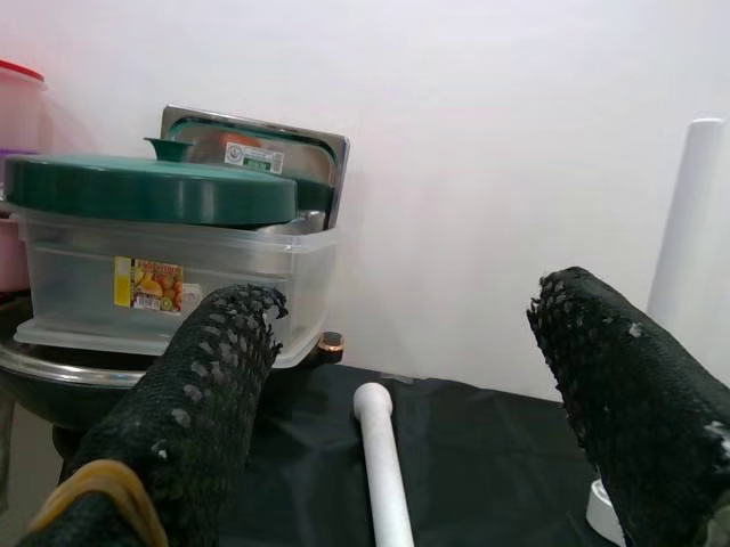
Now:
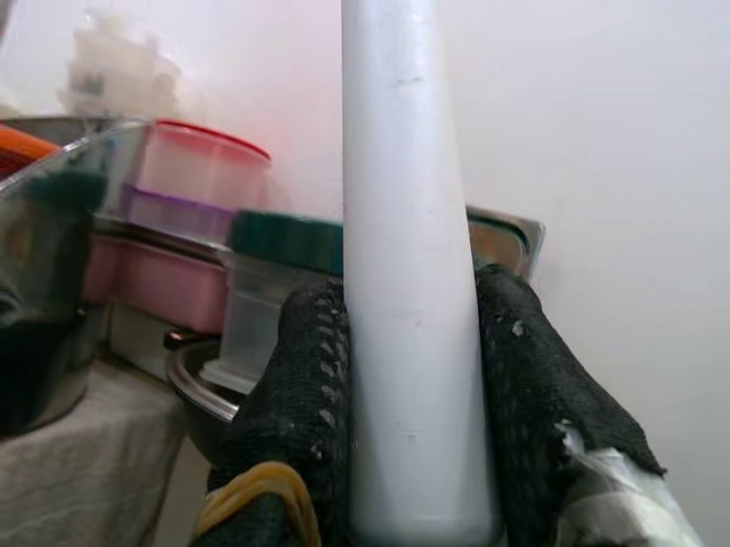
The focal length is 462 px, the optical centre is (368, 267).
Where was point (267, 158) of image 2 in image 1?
[38, 79]
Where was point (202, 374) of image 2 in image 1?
[17, 338]
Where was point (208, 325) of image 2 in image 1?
[9, 283]
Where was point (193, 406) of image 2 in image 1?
[15, 376]
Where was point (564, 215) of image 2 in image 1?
[365, 126]
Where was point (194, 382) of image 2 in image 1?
[10, 352]
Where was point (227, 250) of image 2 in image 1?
[9, 203]
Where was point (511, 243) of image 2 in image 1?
[321, 156]
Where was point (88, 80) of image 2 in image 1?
out of view
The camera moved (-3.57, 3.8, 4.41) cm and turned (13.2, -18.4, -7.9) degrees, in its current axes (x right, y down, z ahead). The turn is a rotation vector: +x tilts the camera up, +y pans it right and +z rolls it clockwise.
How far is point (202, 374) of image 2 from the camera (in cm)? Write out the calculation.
Same point in image 1: (17, 338)
Lens distortion: small
Without the rotation = (17, 338) rotated by (-13.2, 18.4, 7.9) degrees = (188, 396)
Disparity in y = 396 - 374 = 22 px
Pixels from centre = 396 - 267 = 129 px
Depth = (focal length * move down - pixels from centre * move ahead) / disparity = (462 * 3.8 - 129 * 4.41) / 22 = (1755.6 - 568.89) / 22 = 1186.71 / 22 = 53.9 cm
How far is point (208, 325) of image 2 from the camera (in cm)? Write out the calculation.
Same point in image 1: (9, 283)
Lens distortion: small
Without the rotation = (9, 283) rotated by (-13.2, 18.4, 7.9) degrees = (194, 347)
Disparity in y = 347 - 325 = 22 px
Pixels from centre = 347 - 267 = 80 px
Depth = (focal length * move down - pixels from centre * move ahead) / disparity = (462 * 3.8 - 80 * 4.41) / 22 = (1755.6 - 352.8) / 22 = 1402.8 / 22 = 63.8 cm
